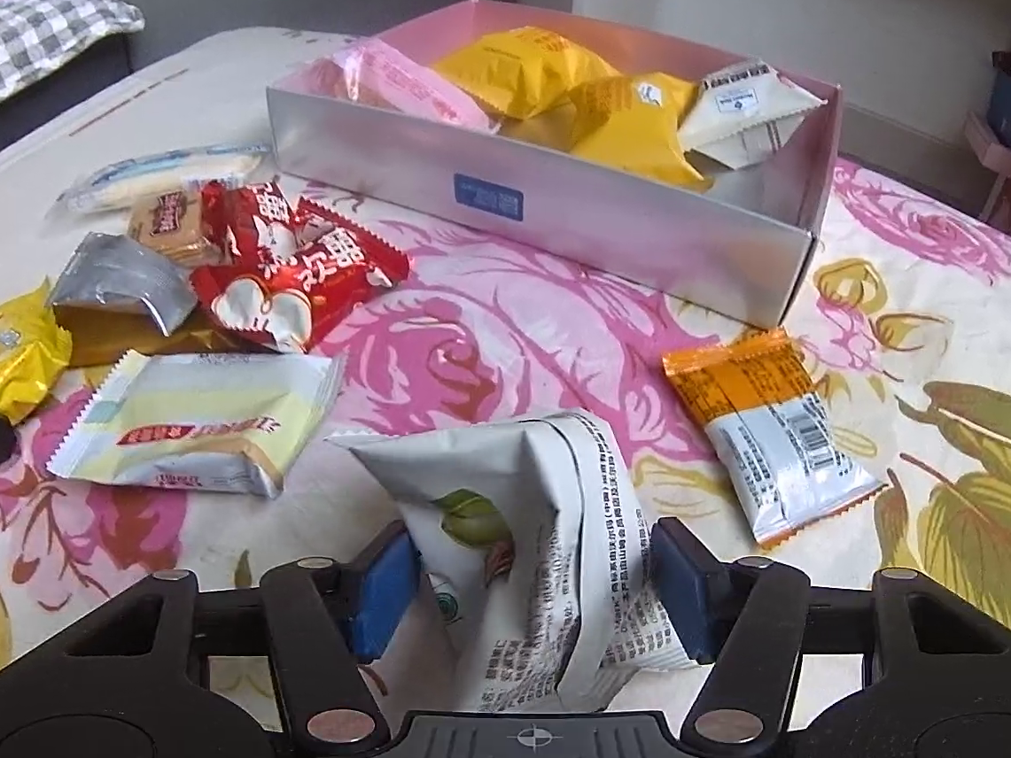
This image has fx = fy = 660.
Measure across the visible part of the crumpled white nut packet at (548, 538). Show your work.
True size ≈ 4.2 cm
Edges: (434, 587), (638, 501)
Size in the image = √((638 - 434)² + (587 - 501)²) = 221 px
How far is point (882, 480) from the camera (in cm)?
19.5
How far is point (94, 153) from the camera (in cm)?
32.1
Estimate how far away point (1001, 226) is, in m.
0.869
